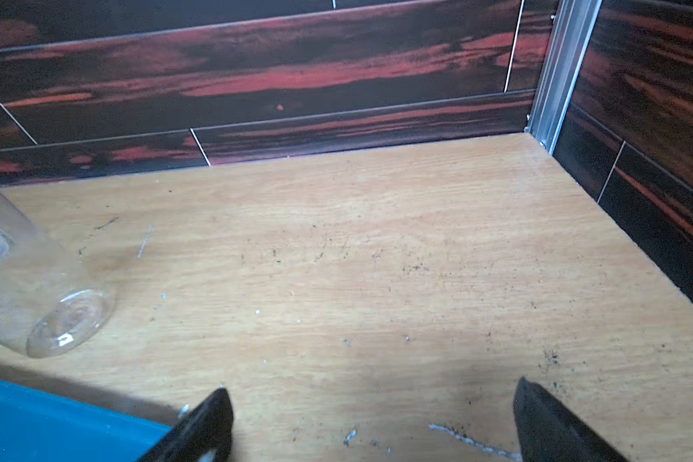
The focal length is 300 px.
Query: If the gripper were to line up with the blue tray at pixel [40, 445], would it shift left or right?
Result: left
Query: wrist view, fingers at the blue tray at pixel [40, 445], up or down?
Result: down
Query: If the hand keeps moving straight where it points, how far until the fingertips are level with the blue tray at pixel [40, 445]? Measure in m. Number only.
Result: 0.042
